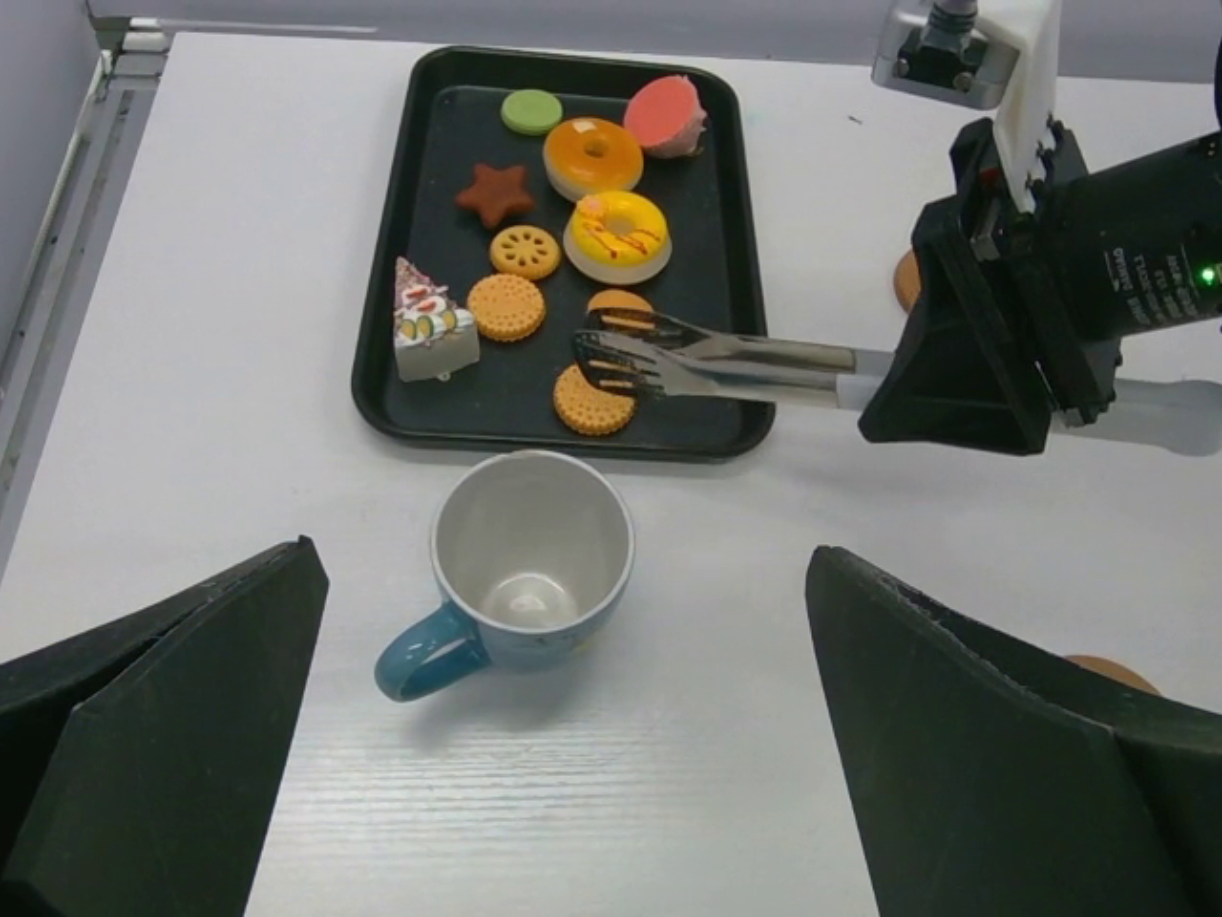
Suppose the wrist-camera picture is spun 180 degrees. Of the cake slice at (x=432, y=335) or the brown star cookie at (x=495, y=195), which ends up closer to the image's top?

the cake slice

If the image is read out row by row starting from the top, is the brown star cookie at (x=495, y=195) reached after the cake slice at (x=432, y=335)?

no

